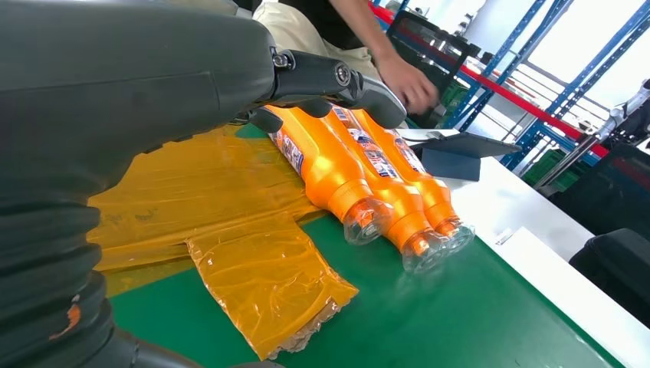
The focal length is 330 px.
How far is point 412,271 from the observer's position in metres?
0.419

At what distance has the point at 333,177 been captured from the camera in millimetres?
394
